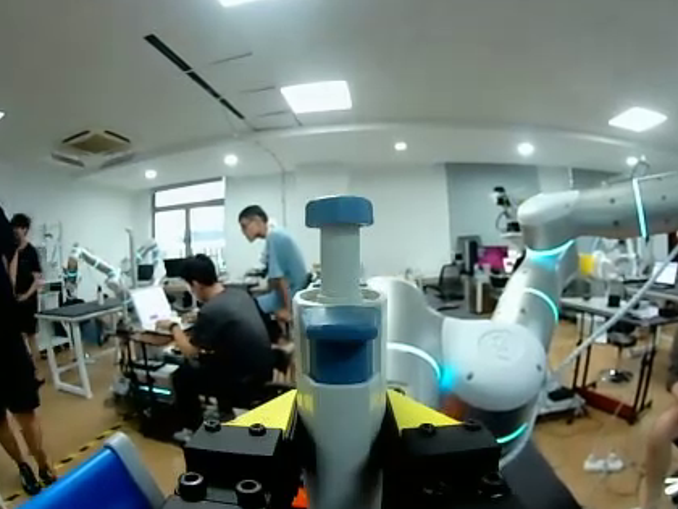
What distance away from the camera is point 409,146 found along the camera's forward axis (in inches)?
176.12

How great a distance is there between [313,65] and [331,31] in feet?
1.588

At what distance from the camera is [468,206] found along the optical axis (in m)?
5.270

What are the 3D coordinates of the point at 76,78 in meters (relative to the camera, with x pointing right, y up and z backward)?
(-2.025, 1.387, -1.806)

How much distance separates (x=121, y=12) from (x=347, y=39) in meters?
1.538

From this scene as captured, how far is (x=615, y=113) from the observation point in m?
2.714

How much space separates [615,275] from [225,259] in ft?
19.386

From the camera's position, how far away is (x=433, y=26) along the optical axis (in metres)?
1.895

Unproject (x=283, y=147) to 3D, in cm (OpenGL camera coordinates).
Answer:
(-73.6, 141.7, -436.5)

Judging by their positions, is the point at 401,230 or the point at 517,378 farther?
the point at 401,230

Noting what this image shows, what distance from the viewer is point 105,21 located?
1.344 meters

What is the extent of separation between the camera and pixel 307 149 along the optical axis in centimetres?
452.4

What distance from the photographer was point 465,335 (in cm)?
30.9

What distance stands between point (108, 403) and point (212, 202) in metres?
4.004

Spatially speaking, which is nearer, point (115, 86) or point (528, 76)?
point (115, 86)

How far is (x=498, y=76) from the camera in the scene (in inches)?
99.22

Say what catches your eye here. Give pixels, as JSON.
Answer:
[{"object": "pipette", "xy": [339, 348]}]

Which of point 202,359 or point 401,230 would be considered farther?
point 401,230
